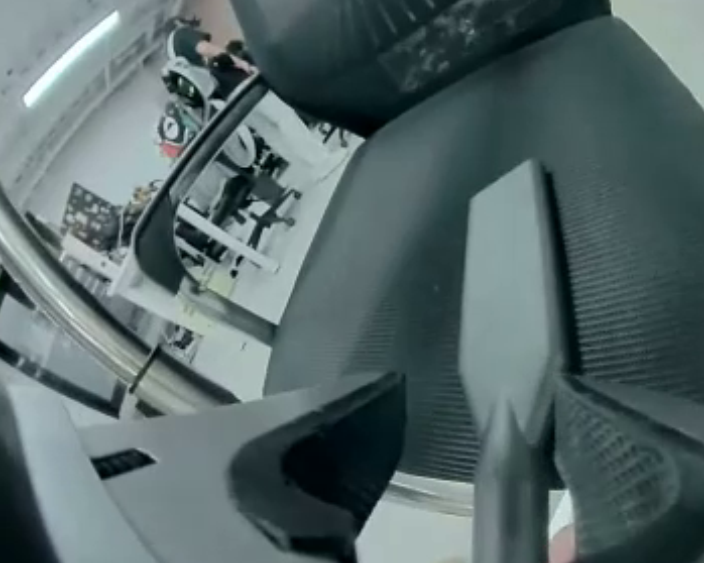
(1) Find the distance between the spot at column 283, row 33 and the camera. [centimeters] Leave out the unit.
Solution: 39.0
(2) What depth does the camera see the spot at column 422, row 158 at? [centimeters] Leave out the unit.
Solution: 33.4
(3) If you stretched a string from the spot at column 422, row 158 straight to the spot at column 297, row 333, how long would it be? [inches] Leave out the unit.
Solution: 9.9
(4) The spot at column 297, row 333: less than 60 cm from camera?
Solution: yes
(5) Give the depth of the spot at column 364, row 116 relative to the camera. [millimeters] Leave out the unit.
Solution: 476
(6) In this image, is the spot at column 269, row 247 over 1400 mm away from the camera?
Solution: yes
